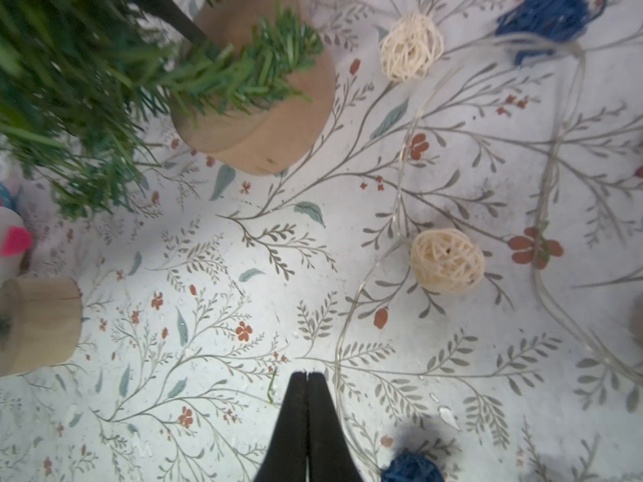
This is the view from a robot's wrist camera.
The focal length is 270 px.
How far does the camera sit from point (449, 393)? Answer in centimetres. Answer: Roughly 14 centimetres.
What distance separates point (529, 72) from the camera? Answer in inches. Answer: Somewhere near 5 inches.
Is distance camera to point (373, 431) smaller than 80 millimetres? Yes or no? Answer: No.
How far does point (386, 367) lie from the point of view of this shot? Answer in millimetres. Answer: The camera is 157 millimetres from point (386, 367).
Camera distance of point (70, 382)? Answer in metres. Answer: 0.30 metres from the camera.
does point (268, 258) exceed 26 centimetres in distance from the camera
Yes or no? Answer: No.
